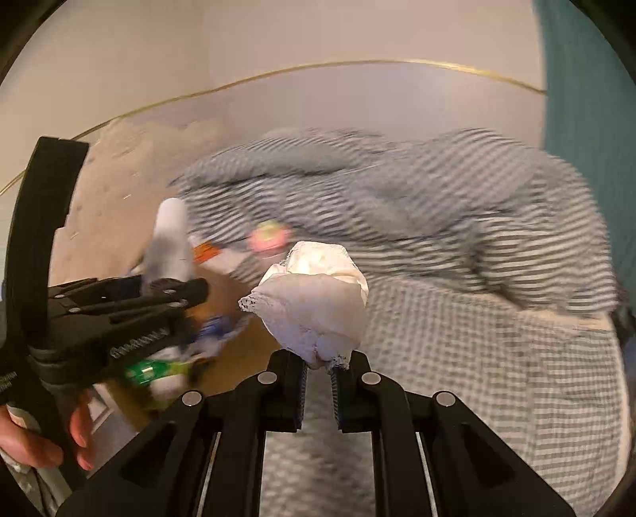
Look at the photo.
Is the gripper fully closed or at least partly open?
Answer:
Partly open
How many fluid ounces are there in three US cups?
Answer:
There are 24 US fluid ounces in three US cups.
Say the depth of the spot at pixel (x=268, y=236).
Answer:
~0.508 m
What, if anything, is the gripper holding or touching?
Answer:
The gripper is holding a bunched, off-white piece of soft material with a lacy-looking edge.
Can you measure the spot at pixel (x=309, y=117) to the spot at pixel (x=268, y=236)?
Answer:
~1.081 m
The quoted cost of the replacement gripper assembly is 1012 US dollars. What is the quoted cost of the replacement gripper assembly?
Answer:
1012 US dollars
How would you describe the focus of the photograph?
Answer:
The gripper and the area at its tips are fairly sharp, whereas much of the background is blurred.
